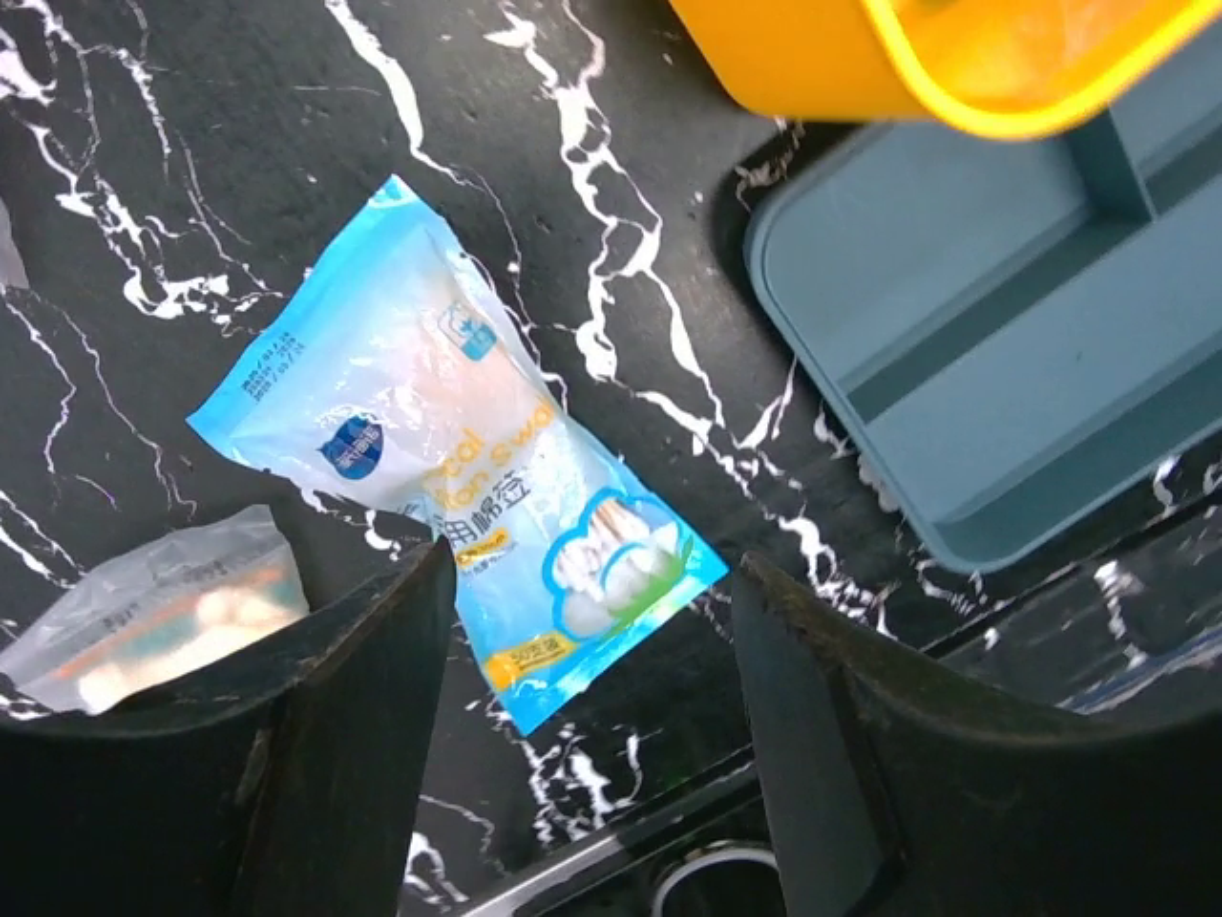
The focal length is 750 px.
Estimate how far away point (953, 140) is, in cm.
22.8
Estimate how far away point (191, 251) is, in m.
0.223
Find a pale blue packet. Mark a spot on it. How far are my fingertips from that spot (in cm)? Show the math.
Where the fingertips would meet: at (588, 559), depth ≈ 14.9 cm
Pale blue packet: at (392, 392), depth ≈ 21.4 cm
Ahead = object depth − fingertip depth = 21.4 − 14.9 = 6.5 cm
Right of the fingertips ≈ -5.7 cm
Down from the fingertips ≈ -3.9 cm
Straight-line distance = √(ahead² + right² + down²) = √(6.5² + (-5.7)² + (-3.9)²) = 9.5 cm
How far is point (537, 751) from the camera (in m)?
0.315
